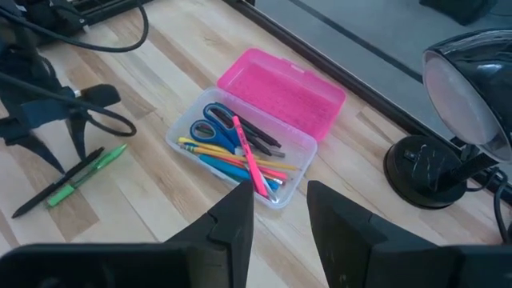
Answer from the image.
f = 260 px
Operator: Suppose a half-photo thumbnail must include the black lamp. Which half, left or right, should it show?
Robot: Right
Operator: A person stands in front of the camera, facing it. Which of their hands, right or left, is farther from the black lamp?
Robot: Right
